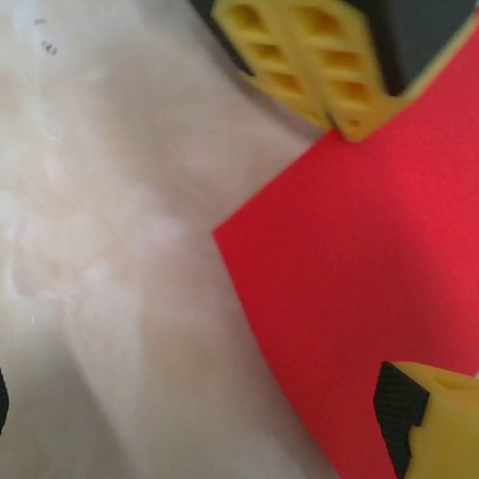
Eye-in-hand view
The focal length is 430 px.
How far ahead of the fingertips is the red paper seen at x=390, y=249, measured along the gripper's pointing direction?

6.0 centimetres

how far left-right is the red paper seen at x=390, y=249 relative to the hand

right by 6.9 centimetres

